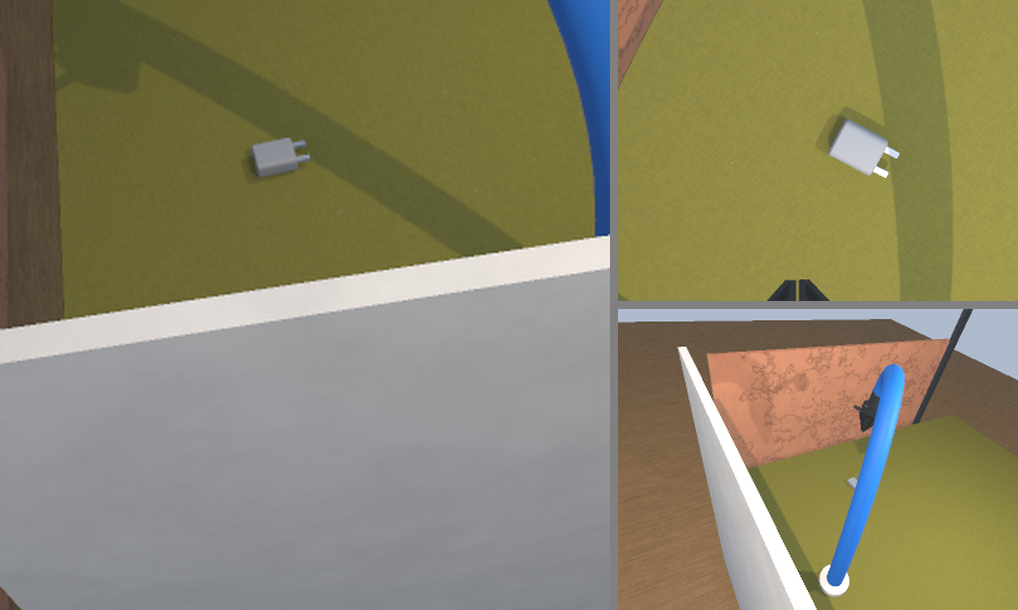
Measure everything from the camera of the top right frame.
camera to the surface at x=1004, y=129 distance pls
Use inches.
I'd estimate 16.1 in.
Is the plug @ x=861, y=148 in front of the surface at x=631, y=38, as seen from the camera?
Yep.
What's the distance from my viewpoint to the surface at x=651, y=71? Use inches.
About 16.5 in from the camera.
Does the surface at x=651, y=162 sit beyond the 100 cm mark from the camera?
Nope.
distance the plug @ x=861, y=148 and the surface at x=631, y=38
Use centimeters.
That's roughly 71.3 cm.
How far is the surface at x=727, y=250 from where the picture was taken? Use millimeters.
Maybe 456 mm.
